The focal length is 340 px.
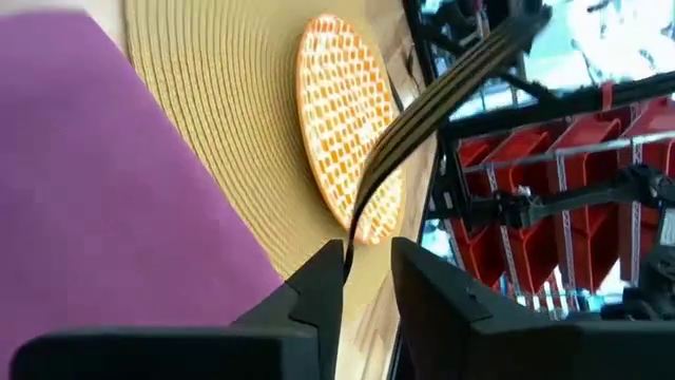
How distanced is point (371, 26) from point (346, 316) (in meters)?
0.378

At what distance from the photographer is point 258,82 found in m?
0.233

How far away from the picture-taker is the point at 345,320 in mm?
295

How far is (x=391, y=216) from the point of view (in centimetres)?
37.7

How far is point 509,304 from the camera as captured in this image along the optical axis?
6.3cm

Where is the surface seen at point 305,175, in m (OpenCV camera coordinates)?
(-0.027, -0.014, 0.266)

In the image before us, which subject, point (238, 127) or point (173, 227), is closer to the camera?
point (173, 227)

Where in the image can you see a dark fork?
(422, 111)

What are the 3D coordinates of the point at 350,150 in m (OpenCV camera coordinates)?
(0.010, -0.042, 0.331)

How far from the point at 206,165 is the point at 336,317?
0.460ft

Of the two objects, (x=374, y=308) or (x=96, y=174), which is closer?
(x=96, y=174)

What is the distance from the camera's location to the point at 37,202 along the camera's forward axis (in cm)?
12.0

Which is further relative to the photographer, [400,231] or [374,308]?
[400,231]

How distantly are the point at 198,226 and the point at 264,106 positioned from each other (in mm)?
99

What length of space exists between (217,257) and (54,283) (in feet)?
0.240

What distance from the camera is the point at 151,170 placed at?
0.516ft

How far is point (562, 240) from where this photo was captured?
1.914 metres

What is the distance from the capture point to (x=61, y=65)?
0.431 feet
